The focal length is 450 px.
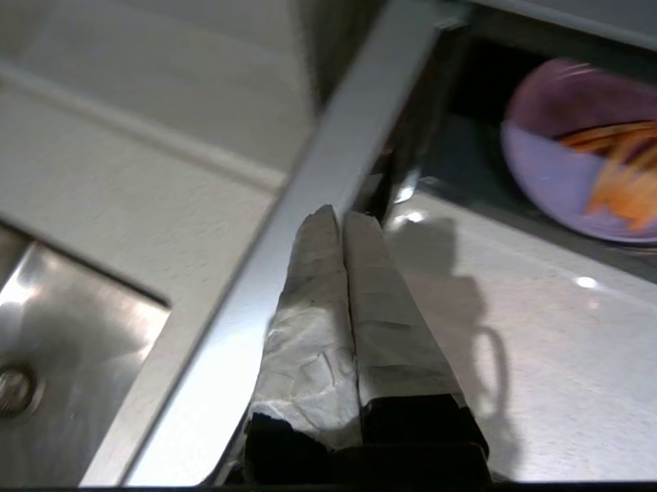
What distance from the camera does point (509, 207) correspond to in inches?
17.74

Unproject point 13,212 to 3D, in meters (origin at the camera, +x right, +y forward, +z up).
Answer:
(-0.421, 0.562, 0.045)

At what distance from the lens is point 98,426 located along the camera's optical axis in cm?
50.6

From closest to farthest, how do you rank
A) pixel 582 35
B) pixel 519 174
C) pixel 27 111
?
pixel 582 35
pixel 519 174
pixel 27 111

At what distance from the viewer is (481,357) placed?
18.45 inches

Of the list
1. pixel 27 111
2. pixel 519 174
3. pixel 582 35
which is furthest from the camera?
pixel 27 111

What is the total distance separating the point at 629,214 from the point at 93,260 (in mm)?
585

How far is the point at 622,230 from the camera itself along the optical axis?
423mm

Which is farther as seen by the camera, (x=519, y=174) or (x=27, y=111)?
(x=27, y=111)

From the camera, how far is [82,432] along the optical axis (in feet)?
1.667

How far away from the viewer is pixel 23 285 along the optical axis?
1.868 feet

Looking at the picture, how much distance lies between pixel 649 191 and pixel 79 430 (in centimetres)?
65.8

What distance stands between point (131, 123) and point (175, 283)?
0.705 feet

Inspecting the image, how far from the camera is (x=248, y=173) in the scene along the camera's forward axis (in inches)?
20.17

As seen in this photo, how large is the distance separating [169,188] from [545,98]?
427 mm

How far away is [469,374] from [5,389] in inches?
22.38

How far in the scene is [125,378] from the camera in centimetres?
51.7

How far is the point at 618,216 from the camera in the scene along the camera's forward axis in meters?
0.427

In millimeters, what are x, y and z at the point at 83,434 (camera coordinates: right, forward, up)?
(-294, 507, -226)

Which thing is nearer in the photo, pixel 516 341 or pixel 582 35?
pixel 582 35

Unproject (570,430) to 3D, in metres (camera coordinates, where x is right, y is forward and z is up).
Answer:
(0.235, 0.447, -0.181)

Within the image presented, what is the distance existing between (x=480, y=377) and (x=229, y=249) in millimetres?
303
